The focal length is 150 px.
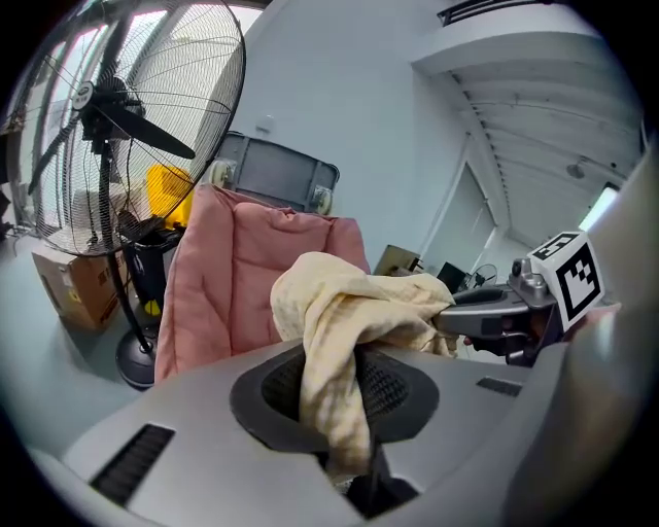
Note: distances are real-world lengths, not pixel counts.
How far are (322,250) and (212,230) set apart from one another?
0.409m

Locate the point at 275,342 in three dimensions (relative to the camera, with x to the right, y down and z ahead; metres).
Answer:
(-0.192, 0.288, 0.506)

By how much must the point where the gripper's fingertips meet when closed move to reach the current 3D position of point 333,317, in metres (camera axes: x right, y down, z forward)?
(-0.005, -0.017, -0.011)

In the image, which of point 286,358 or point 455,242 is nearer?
point 286,358

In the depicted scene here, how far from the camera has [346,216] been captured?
4.111ft

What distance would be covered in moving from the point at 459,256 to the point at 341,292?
369.4 cm

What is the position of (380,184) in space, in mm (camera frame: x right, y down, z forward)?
(440, -662, 1217)

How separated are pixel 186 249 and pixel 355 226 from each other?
0.622 m

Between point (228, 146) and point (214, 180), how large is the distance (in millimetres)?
265

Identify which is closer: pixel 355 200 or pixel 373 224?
pixel 355 200

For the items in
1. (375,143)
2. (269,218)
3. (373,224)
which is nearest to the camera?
(269,218)

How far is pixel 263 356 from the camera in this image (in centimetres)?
7.8

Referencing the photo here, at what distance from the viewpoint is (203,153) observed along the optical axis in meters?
0.280

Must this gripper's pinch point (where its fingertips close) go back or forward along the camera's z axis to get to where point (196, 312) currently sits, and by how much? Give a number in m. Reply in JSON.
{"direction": "forward", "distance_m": 0.179}

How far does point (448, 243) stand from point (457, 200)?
72.0 cm

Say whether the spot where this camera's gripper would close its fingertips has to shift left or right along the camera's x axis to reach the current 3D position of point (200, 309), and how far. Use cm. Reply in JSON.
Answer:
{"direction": "left", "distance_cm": 31.6}

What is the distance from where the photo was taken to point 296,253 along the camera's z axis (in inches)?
22.39

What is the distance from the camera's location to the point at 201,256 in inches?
13.35

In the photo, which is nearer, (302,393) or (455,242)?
(302,393)

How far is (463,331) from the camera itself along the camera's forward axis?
0.124 meters

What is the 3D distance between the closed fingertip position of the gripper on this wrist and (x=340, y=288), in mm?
36

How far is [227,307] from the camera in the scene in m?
0.415

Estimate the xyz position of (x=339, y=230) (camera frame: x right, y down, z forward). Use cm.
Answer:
(4.4, -13.9, 66.5)

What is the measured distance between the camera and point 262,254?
50.8 cm

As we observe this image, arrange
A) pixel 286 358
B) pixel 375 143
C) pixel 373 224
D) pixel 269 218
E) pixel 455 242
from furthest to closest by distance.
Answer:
pixel 455 242, pixel 373 224, pixel 375 143, pixel 269 218, pixel 286 358

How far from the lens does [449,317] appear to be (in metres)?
0.136

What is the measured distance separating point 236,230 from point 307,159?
591 mm
